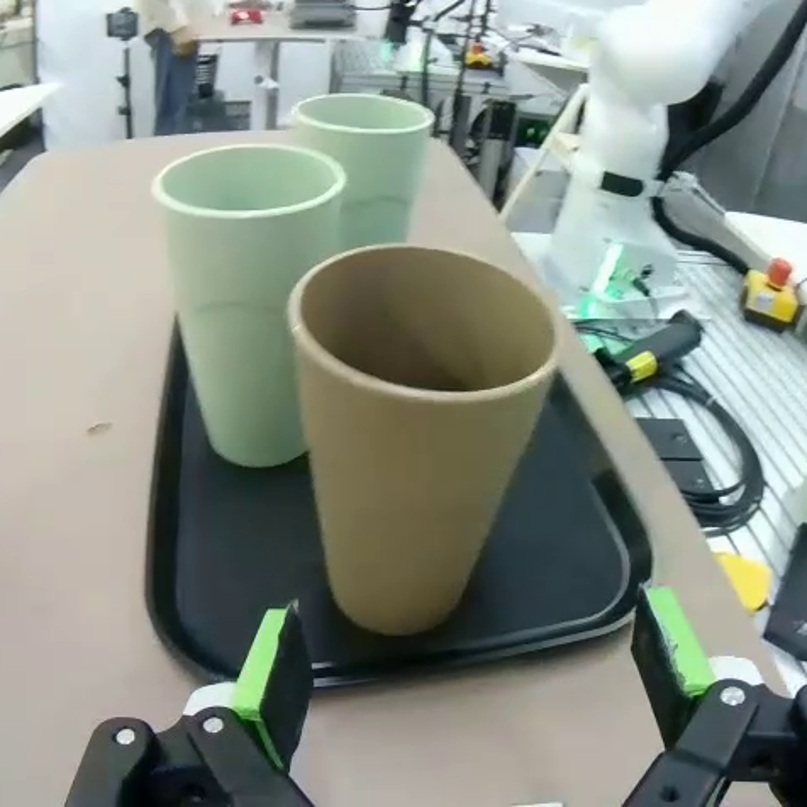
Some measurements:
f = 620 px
Prompt: Please check if the tan-brown cup near (426, 348)'s width goes beyond 5cm. Yes or no?
Response: Yes

Prompt: I want to know how far the black tray near (234, 531) is from the tan-brown cup near (426, 348). Give it in cm. Just the number.
Response: 14.6

Prompt: So how far away from us is the black tray near (234, 531) in this picture? Give it in cm. Just the number.
Response: 29.4

